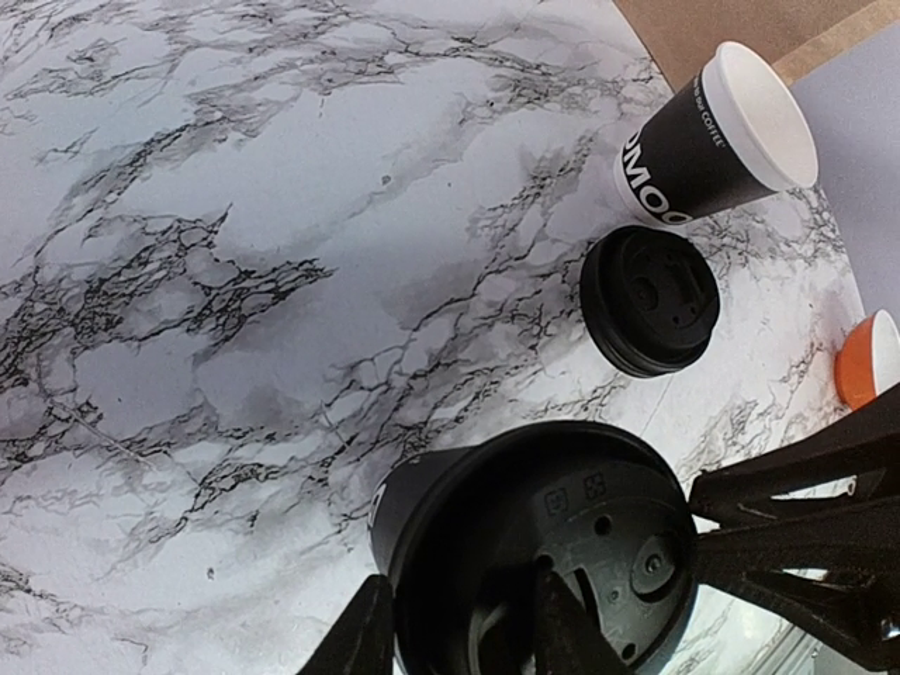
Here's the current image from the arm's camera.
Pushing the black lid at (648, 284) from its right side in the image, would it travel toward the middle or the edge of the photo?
the middle
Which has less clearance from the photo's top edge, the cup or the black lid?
the cup
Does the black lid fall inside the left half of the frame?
no
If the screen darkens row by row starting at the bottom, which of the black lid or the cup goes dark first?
the black lid
